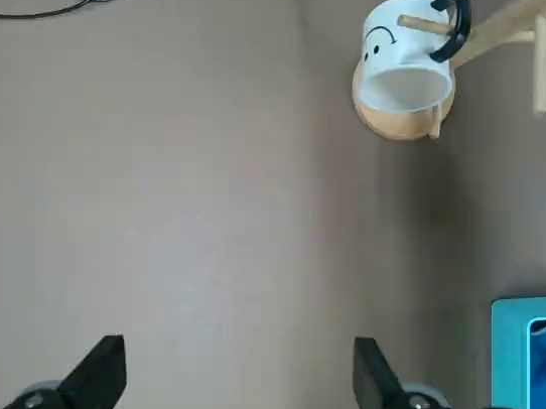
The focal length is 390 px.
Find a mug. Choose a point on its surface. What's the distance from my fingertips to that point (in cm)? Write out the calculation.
Where the fingertips would meet: at (241, 342), depth ≈ 15.6 cm
Mug: at (407, 79), depth ≈ 38.9 cm
Forward = object depth - fingertip depth = 38.9 - 15.6 = 23.3 cm
Right of the fingertips ≈ 15.3 cm
Down from the fingertips ≈ -18.8 cm
Total distance = sqrt(forward^2 + right^2 + down^2) = sqrt(23.3^2 + 15.3^2 + (-18.8)^2) = 33.6 cm
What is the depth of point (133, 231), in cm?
60.6
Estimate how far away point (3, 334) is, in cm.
62.5
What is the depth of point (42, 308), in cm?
62.1
